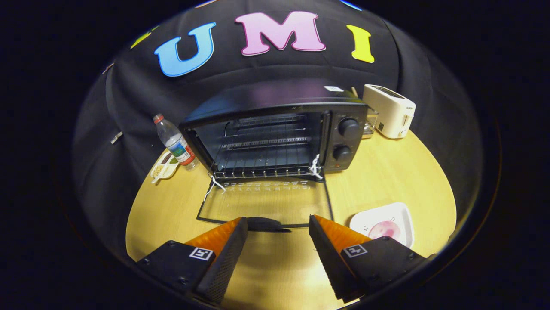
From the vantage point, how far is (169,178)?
0.352 meters

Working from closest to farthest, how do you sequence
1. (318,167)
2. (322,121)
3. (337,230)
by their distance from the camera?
(337,230) < (322,121) < (318,167)

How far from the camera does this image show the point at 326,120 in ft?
0.620

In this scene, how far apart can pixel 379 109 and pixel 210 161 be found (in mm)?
540

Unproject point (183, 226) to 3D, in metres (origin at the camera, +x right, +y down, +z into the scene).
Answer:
(-0.237, 0.198, 0.235)

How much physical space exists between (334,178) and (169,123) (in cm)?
45.9

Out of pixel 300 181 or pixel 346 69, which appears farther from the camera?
pixel 346 69

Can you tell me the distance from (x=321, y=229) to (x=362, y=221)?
172 millimetres

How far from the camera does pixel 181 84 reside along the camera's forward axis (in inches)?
17.54

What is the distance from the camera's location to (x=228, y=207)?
0.911 feet

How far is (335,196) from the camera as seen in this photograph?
0.888 ft

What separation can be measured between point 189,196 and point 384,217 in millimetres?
472

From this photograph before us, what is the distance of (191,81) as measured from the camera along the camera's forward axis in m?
0.453

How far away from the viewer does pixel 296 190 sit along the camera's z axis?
0.296 metres

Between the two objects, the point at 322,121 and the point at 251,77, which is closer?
the point at 322,121

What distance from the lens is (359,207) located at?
0.790ft

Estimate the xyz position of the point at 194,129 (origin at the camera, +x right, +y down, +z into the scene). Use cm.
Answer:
(-14.4, -5.3, 19.9)
